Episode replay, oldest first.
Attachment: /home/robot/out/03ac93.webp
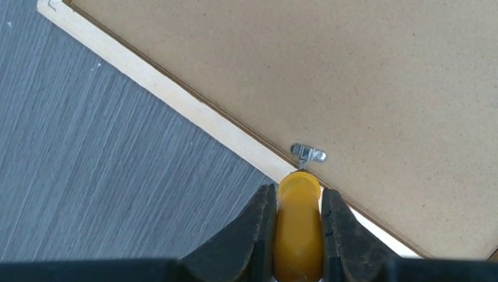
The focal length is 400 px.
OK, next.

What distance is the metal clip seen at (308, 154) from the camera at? 0.239m
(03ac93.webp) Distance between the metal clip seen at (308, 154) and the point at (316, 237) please 0.130m
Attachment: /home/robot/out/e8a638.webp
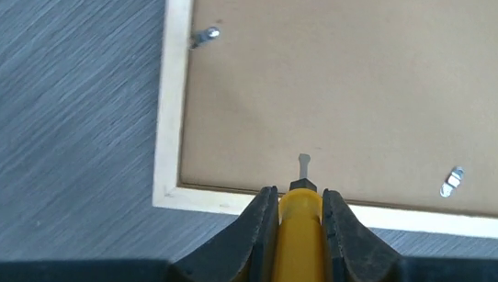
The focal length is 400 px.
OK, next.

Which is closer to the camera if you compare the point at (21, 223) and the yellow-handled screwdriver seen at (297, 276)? the yellow-handled screwdriver seen at (297, 276)
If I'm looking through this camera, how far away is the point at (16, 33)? 0.279m
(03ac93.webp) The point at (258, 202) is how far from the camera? 0.126m
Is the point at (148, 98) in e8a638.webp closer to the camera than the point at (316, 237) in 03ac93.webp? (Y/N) N
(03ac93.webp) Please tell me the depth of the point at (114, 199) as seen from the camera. 0.301m
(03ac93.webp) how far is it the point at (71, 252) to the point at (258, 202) 0.247m
